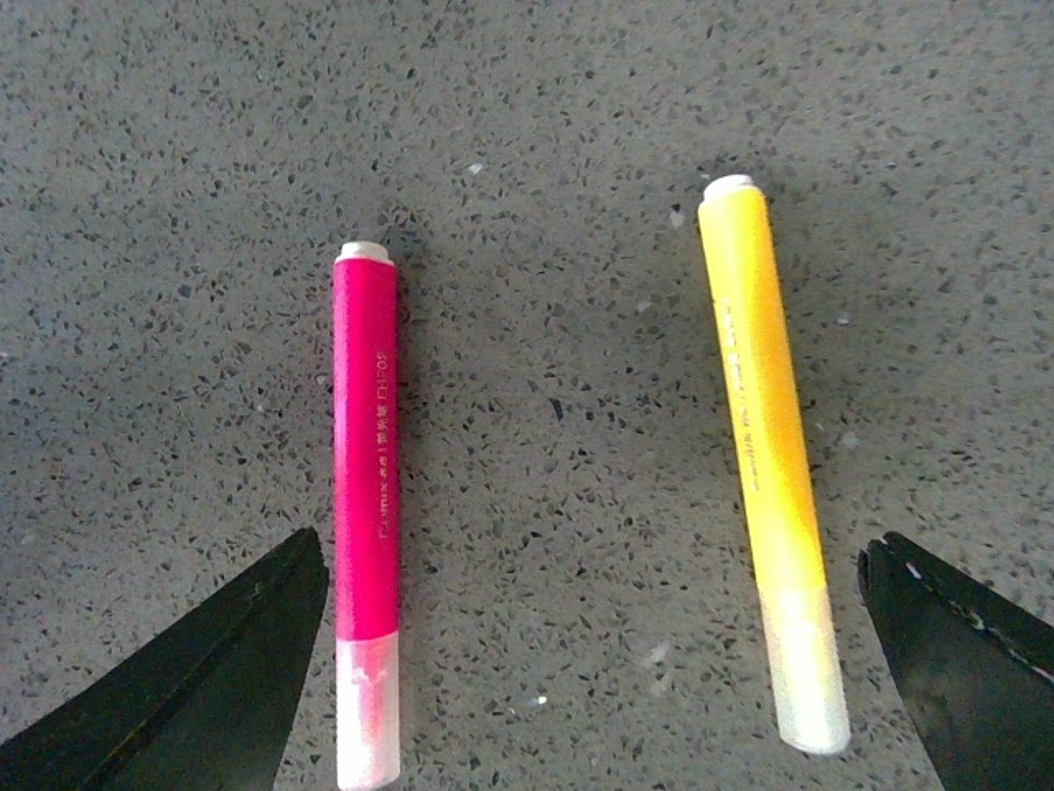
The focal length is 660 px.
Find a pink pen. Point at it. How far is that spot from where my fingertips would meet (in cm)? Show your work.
Where the fingertips would meet: at (579, 550), depth ≈ 10.0 cm
Pink pen: at (364, 271), depth ≈ 16.0 cm
Forward = object depth − fingertip depth = 16.0 − 10.0 = 6.0 cm
Right of the fingertips ≈ -4.8 cm
Down from the fingertips ≈ -5.5 cm
Distance = √(forward² + right² + down²) = √(6.0² + (-4.8)² + (-5.5)²) = 9.4 cm
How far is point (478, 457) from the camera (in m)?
0.166
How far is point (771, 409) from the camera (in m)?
0.148
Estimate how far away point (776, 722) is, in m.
0.154
